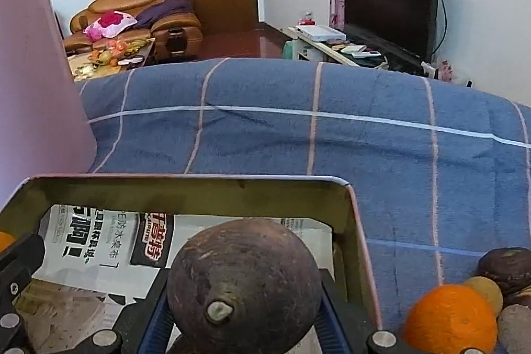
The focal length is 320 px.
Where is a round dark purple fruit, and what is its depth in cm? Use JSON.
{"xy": [244, 282], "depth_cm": 8.2}
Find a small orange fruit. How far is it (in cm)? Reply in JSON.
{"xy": [451, 320], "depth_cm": 10.4}
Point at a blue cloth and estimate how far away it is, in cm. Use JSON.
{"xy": [453, 173], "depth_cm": 19.0}
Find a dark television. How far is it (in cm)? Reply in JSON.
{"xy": [390, 1], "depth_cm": 127.0}
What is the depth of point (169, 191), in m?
0.18
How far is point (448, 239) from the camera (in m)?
0.17
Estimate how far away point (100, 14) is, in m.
2.85
